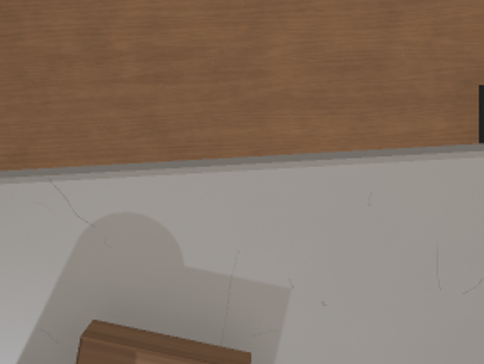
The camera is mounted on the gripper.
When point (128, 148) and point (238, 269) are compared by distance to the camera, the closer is point (238, 269).
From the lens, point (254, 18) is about 1.04 m away.
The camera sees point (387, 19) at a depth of 1.04 m.
